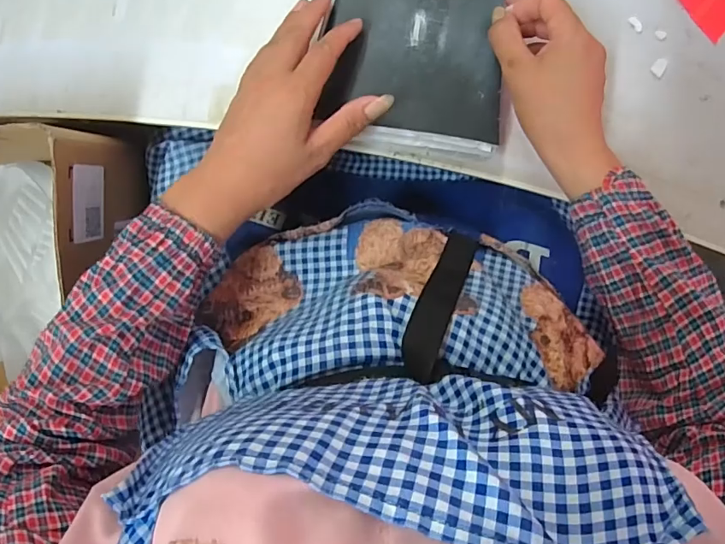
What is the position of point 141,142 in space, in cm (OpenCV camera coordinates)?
(-21.1, -12.9, 46.5)

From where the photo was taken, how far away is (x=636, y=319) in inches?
12.05

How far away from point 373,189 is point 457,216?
0.11m

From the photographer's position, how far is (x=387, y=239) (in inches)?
16.83

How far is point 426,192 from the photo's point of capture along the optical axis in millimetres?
526

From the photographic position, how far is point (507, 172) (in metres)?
0.42

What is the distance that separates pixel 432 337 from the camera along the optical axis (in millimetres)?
309

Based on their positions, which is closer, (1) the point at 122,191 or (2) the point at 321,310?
(2) the point at 321,310

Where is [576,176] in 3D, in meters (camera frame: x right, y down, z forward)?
(0.135, -0.065, 0.314)

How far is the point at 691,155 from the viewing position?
405mm

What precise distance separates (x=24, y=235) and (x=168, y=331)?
1.408ft

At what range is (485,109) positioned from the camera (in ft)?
1.20

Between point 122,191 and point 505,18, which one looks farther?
point 122,191

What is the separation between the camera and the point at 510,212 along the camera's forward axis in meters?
0.47

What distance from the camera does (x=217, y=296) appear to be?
1.335 feet

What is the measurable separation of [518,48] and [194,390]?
33.1cm

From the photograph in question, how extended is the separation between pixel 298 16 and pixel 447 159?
161 mm

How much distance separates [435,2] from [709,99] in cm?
26.6

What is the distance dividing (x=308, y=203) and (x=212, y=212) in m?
0.21

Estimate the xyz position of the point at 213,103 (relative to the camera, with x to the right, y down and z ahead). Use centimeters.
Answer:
(-12.3, -14.2, 40.9)
